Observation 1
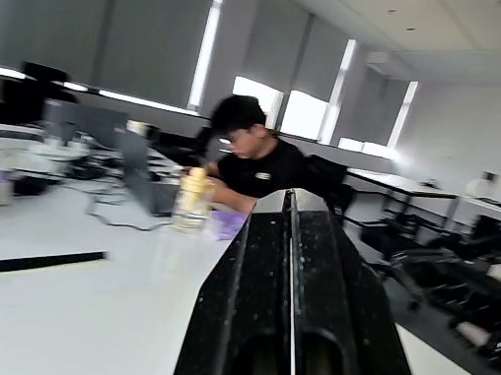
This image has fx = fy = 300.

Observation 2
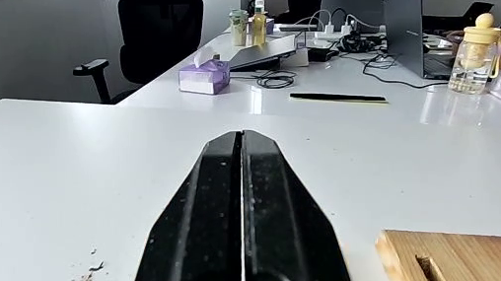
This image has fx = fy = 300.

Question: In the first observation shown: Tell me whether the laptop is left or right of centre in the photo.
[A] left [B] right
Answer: A

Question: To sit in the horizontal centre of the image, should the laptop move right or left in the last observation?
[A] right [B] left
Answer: B

